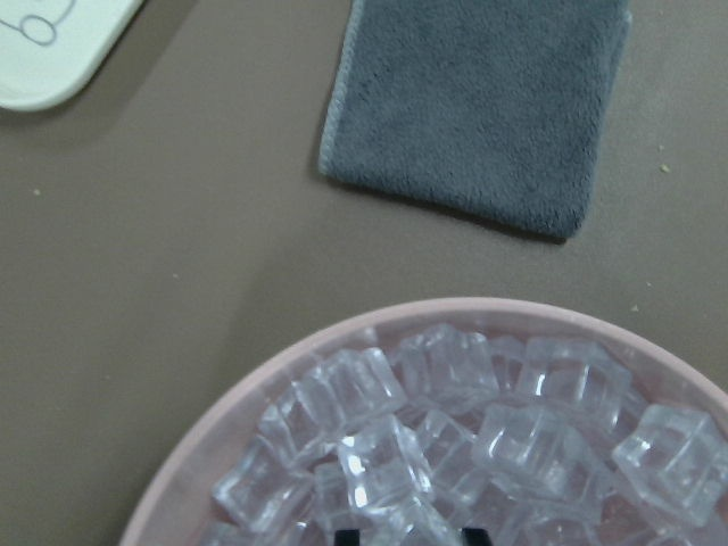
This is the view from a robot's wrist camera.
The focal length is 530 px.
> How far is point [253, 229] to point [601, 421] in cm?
In the real scene, point [253, 229] and point [601, 421] are separated by 16 centimeters, point to point.
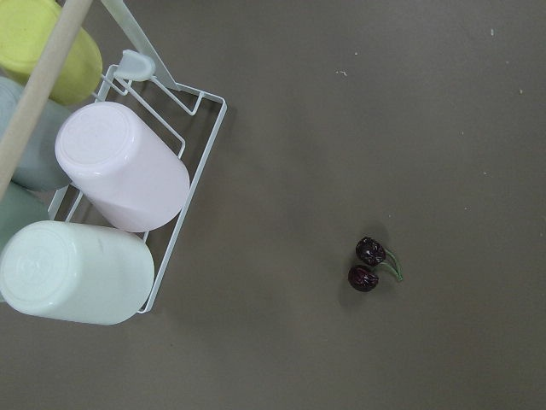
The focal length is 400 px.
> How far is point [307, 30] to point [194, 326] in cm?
In the real scene, point [307, 30] and point [194, 326] are separated by 33 centimeters, point to point.
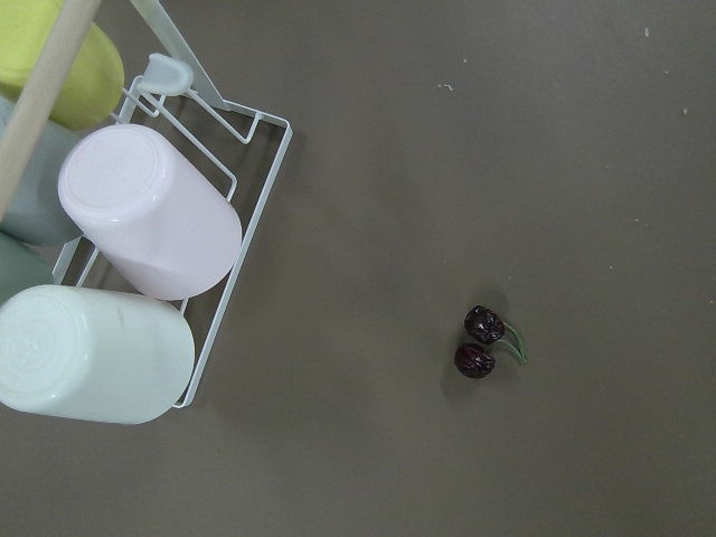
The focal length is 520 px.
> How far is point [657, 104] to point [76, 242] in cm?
In the real scene, point [657, 104] and point [76, 242] are separated by 46 centimeters, point to point.
